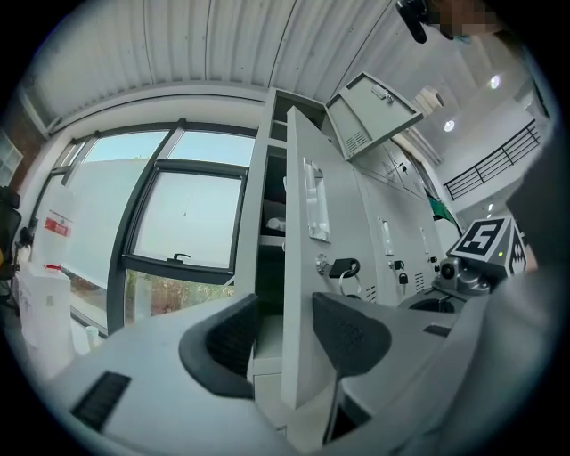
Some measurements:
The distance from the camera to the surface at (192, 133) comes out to 1150 mm.
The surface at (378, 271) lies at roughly 261 mm from the camera.
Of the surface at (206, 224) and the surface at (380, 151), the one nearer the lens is the surface at (380, 151).
